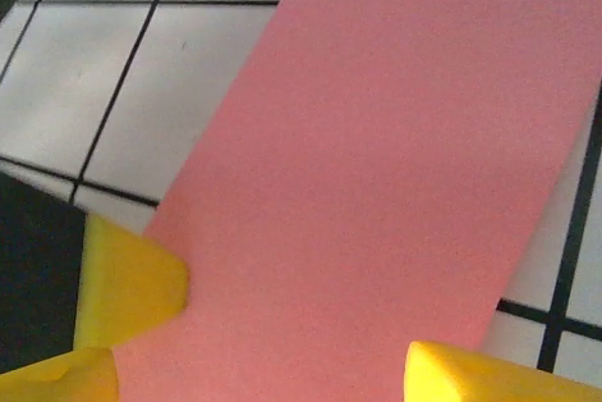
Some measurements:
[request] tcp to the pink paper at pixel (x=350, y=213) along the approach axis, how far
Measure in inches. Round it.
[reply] 3 in
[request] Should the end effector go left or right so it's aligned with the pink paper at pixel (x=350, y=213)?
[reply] right
